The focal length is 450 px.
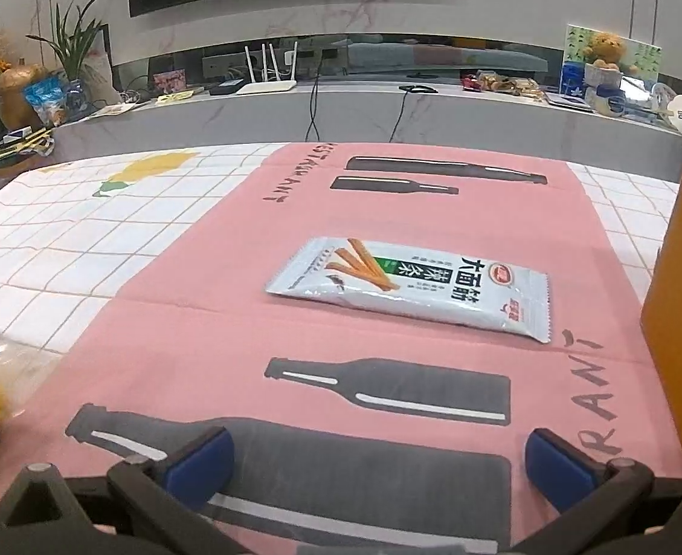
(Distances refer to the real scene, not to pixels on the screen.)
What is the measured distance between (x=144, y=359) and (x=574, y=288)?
223 mm

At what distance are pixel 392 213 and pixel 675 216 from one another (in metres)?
0.185

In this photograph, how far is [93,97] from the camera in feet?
5.497

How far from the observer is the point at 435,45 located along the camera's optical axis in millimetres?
1476

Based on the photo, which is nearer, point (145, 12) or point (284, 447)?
point (284, 447)

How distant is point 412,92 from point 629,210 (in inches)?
45.20

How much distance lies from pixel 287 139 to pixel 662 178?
4.241ft

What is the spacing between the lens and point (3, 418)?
0.540 feet

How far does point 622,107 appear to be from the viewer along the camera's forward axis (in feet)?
4.085

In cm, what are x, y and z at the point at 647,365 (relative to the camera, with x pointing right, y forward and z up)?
(13.9, 17.0, -3.7)

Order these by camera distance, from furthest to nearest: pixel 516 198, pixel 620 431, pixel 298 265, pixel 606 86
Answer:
pixel 606 86, pixel 516 198, pixel 298 265, pixel 620 431

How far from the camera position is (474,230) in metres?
0.284

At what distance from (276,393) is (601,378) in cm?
13.6

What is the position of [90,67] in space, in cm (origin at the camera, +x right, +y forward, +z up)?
(-111.5, 162.9, 95.1)

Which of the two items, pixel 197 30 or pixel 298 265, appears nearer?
pixel 298 265

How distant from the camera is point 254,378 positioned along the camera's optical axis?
18.2 centimetres

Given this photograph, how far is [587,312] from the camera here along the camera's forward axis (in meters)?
0.206

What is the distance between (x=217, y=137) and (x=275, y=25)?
19.33 inches

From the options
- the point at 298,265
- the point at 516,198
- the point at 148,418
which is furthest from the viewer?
the point at 516,198

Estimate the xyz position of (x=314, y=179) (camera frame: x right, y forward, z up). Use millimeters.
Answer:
(-23, 374, 82)

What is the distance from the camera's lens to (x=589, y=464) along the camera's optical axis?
9.0 cm

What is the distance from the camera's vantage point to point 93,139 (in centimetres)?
158.5

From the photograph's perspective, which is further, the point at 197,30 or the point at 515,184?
the point at 197,30
